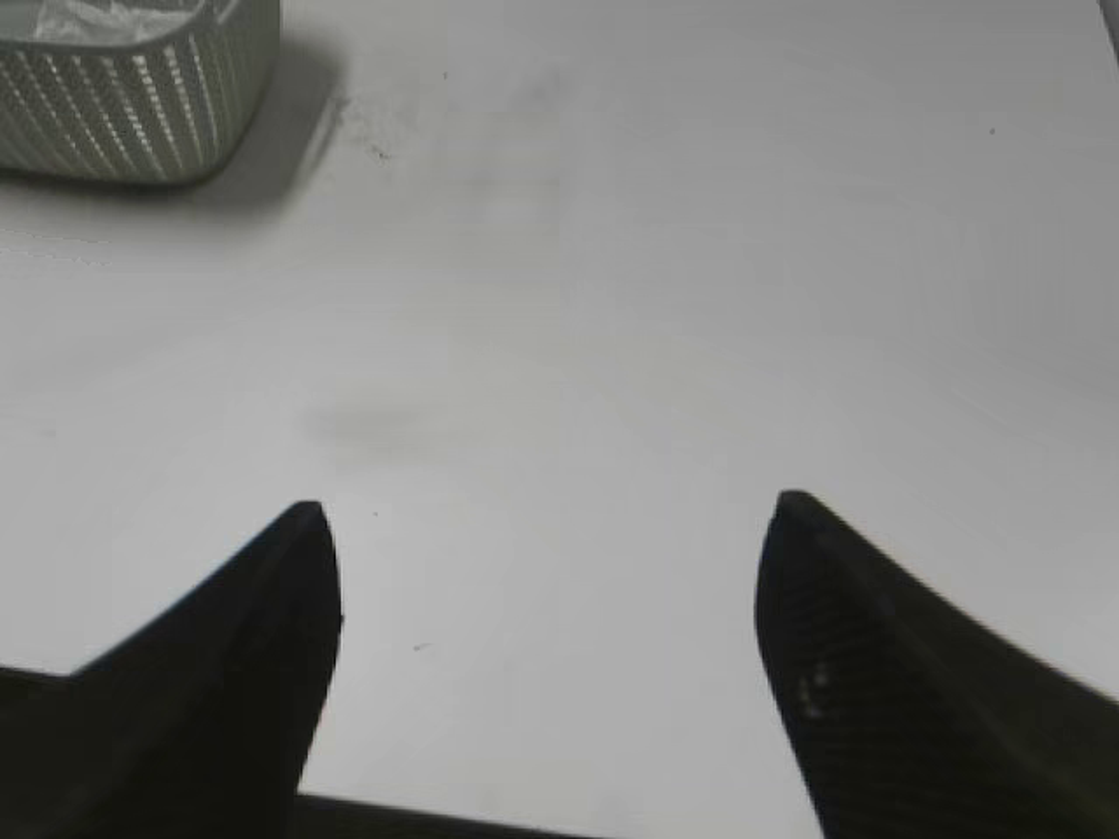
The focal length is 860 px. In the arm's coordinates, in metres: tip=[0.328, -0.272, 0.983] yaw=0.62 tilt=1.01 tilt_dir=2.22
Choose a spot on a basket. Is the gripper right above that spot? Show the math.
Basket: pixel (145, 112)
Going straight down, the gripper lands at: (577, 791)
Error right in the picture ≈ -0.171 m
Error up in the picture ≈ 0.253 m
Picture right, in the arm's axes = (cos(yaw), sin(yaw)) = (cos(0.62), sin(0.62)) = (0.814, 0.581)
Picture up, in the arm's axes = (-sin(yaw), cos(yaw)) = (-0.581, 0.814)
Move = error right * picture right + error up * picture up = -0.171 * (0.814, 0.581) + 0.253 * (-0.581, 0.814) = (-0.286, 0.107) m
Goal = tip + move = (0.328, -0.272) + (-0.286, 0.107) = (0.042, -0.165) m
Length of the move = sqrt((-0.286)^2 + 0.107^2) = 0.305 m
Lined up (within 0.02 m)? 0.305 >= 0.02, so no
